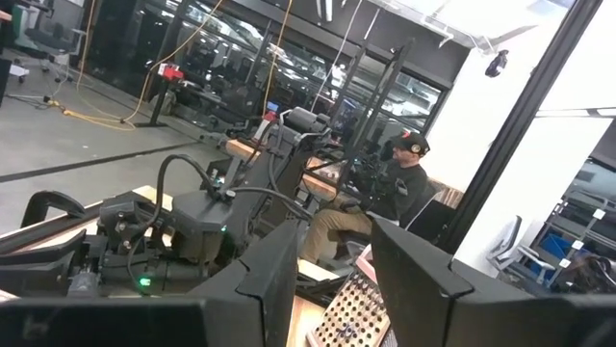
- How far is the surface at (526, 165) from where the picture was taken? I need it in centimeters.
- ~376.1 cm
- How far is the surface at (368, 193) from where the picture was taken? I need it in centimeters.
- ~224.3 cm
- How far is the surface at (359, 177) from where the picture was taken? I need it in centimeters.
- ~227.7 cm
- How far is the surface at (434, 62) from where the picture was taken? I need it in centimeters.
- ~409.0 cm
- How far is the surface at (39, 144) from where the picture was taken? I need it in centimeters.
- ~278.8 cm
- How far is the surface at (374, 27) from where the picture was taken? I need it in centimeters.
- ~411.8 cm
